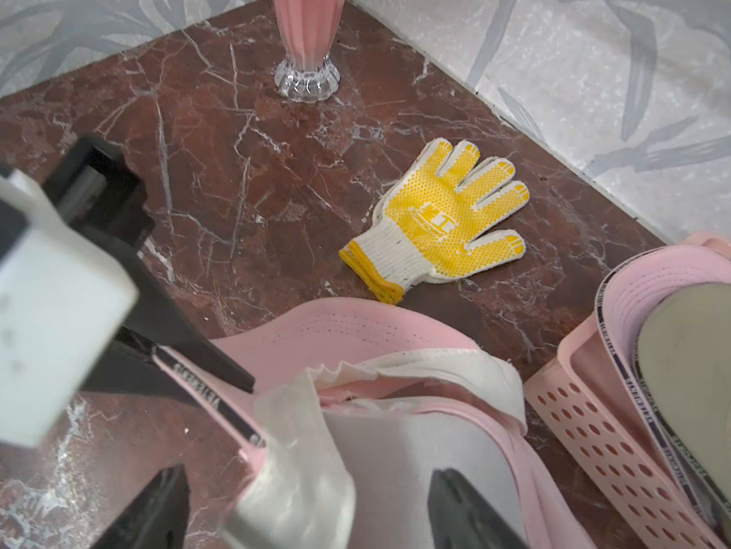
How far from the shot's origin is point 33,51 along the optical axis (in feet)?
1.601

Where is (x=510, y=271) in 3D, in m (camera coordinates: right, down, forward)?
(0.150, -0.003, 0.435)

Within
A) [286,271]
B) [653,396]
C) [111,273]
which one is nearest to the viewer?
[111,273]

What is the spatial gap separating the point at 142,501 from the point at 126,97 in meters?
0.564

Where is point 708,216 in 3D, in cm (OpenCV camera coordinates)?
(36.7, -6.0, 47.7)

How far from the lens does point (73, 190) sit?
0.114 meters

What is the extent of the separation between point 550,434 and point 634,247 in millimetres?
237

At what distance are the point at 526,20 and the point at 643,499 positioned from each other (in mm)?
487

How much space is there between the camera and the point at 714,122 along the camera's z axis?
433 mm

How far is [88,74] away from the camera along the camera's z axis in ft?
1.591

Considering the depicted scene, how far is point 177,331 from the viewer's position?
0.430 feet

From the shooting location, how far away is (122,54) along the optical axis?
0.511m

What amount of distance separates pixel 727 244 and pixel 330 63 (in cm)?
46.8

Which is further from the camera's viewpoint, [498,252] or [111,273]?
[498,252]

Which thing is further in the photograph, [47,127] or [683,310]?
[47,127]

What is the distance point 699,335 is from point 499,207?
20.0 centimetres

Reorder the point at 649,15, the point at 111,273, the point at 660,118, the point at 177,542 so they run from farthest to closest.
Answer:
1. the point at 660,118
2. the point at 649,15
3. the point at 177,542
4. the point at 111,273

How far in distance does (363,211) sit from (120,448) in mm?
328

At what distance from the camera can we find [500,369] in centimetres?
23.5

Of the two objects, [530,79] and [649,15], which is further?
[530,79]

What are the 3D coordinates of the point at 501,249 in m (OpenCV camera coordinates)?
(0.141, -0.025, 0.430)

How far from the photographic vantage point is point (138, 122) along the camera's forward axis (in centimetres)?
45.7

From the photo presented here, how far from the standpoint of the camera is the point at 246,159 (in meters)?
0.453
